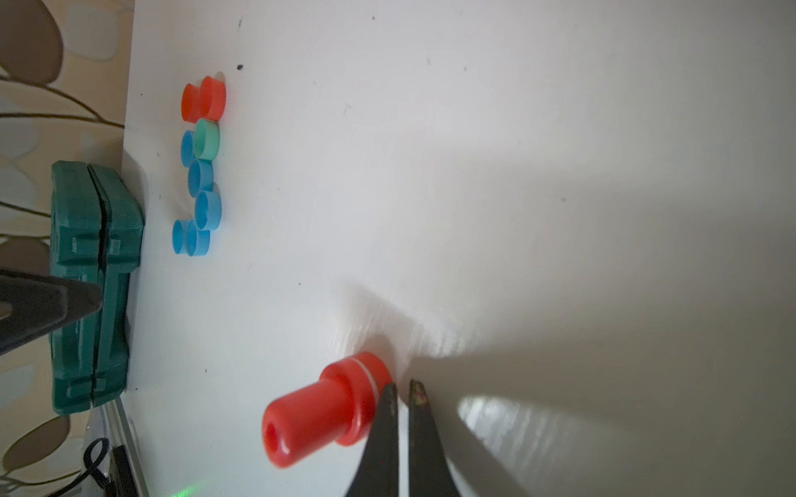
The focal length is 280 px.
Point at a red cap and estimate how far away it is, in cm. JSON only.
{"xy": [327, 413], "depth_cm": 8.4}
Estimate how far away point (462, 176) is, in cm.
8.6
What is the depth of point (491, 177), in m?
0.081
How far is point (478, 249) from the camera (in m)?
0.083
